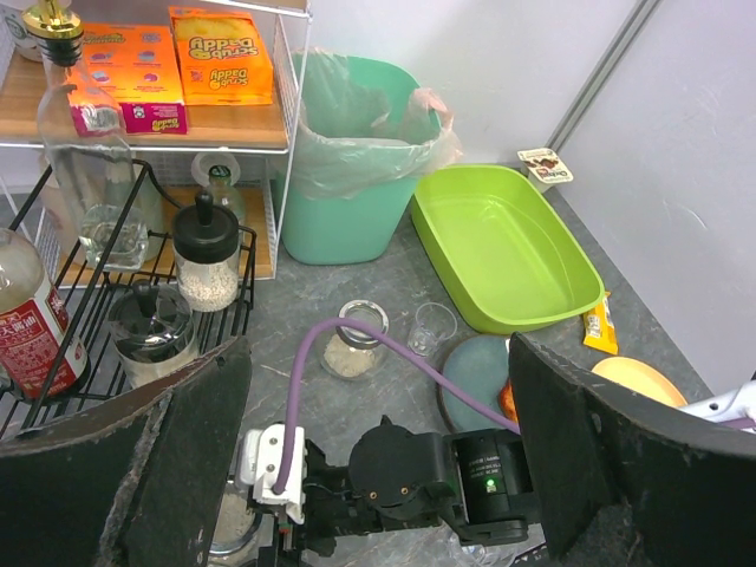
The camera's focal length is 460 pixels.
Say whether the black-lidded jar at (206, 227) is less than 100mm from the pincer tips. True or false? Answer: False
